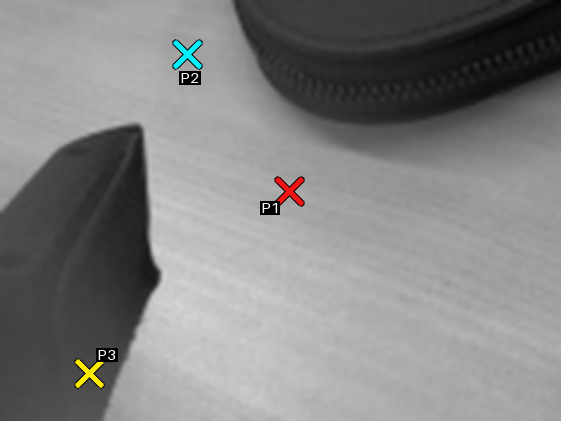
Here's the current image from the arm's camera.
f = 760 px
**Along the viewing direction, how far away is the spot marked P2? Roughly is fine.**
20 centimetres.

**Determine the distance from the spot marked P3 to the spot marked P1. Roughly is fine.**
10 centimetres.

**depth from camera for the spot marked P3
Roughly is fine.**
8 centimetres.

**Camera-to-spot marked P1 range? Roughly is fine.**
17 centimetres.

